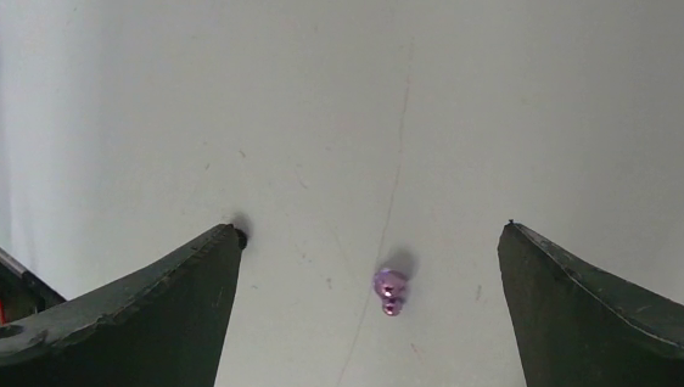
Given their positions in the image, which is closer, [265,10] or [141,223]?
[265,10]

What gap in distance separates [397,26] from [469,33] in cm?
4.2

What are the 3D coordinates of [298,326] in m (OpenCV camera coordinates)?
(-0.031, 0.097, 0.390)

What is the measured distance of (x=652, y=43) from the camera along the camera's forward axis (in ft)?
0.753

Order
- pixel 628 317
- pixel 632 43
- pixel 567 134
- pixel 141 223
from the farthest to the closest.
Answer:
pixel 141 223
pixel 567 134
pixel 632 43
pixel 628 317

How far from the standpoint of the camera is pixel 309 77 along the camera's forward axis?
13.06 inches

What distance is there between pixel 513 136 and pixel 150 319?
227 millimetres

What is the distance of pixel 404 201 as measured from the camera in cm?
31.8

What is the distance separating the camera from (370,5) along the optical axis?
0.298 m

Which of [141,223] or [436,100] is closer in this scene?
[436,100]

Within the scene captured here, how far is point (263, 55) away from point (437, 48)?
122 millimetres

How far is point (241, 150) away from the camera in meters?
0.376

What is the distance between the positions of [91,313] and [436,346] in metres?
0.277

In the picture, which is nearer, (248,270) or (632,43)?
(632,43)

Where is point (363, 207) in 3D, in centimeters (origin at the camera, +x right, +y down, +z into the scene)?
(1.4, 0.9, 33.5)

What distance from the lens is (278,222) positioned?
0.376 metres

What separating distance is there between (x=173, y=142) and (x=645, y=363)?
38.8cm

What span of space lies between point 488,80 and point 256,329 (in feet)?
0.856

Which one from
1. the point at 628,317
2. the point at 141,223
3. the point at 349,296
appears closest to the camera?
the point at 628,317

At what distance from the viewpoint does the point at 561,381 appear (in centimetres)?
10.1

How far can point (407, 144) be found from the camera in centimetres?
30.8

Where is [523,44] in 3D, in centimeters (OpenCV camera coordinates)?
(9.3, -7.6, 26.0)

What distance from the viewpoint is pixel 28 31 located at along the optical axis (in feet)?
1.555
